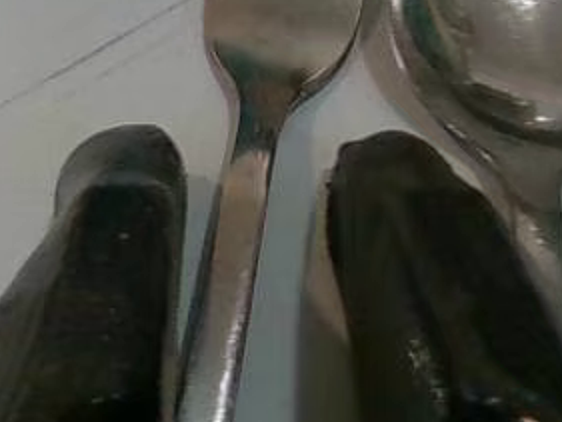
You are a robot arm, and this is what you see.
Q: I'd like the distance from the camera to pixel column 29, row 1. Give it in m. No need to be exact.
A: 0.12 m from the camera.
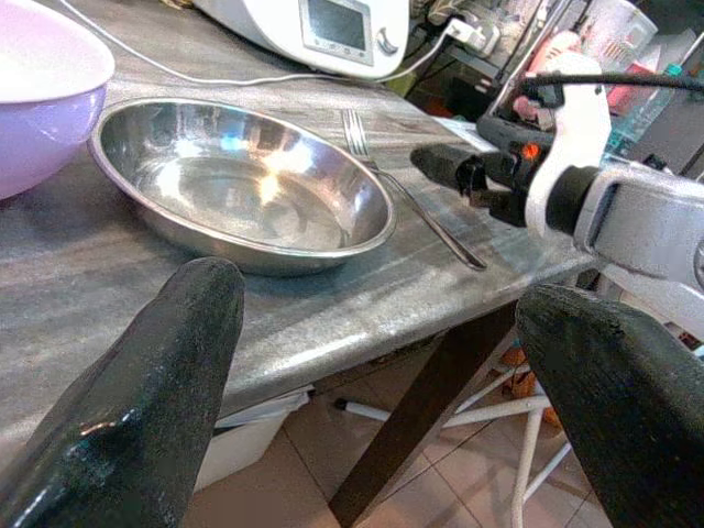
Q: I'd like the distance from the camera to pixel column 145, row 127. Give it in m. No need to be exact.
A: 0.25 m from the camera.
